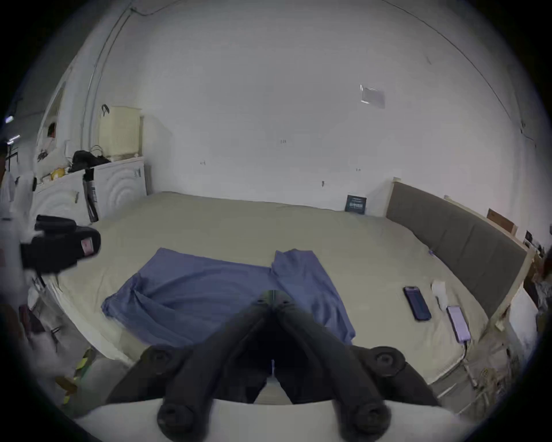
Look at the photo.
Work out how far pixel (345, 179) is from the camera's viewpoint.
117.6 cm
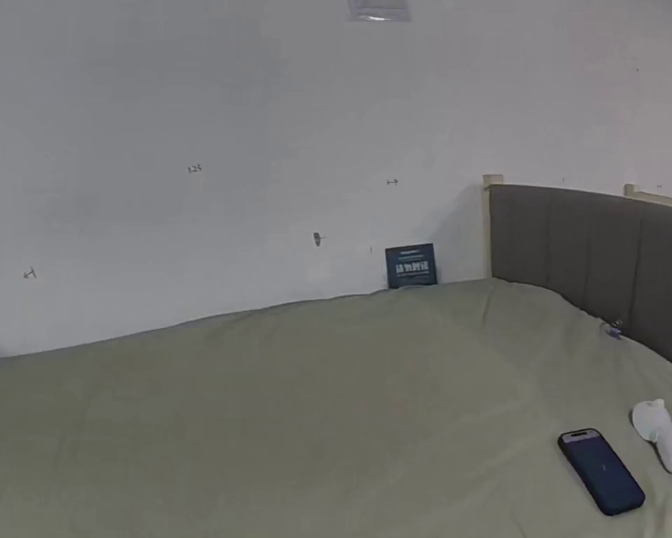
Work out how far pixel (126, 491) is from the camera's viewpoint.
41.8 cm
